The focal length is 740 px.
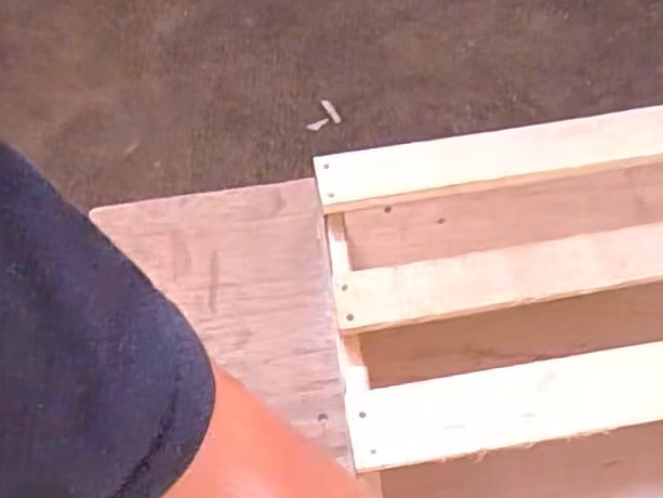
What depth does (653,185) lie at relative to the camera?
618mm

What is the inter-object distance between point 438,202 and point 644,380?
8.46 inches

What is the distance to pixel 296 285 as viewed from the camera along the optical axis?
1.980 ft

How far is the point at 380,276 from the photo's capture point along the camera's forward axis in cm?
50.9

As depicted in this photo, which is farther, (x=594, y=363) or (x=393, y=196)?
(x=393, y=196)

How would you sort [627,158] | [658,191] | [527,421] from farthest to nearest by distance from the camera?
[658,191] → [627,158] → [527,421]

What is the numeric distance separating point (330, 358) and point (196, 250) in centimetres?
14.3

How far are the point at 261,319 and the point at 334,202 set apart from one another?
4.89 inches

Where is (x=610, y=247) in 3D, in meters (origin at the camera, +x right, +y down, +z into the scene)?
(0.192, -0.001, 0.507)

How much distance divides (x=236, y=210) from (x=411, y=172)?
0.552 ft

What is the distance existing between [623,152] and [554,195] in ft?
0.31

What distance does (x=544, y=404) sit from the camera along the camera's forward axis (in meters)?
0.47

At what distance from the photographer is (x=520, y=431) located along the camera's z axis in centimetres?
47.2

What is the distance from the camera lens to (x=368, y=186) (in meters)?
0.53

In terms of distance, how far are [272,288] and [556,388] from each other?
0.24 metres

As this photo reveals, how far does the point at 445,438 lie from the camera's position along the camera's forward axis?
0.47m

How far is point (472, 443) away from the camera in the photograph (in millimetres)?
469

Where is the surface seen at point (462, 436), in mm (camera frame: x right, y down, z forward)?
(82, 118, 468)

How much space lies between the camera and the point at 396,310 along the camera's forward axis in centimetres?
50.0

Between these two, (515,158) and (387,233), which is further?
(387,233)

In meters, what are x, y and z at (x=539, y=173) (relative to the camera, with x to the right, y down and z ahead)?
(0.150, -0.054, 0.532)

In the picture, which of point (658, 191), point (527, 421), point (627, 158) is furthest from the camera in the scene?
point (658, 191)

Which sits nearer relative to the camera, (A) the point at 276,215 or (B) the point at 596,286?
(B) the point at 596,286
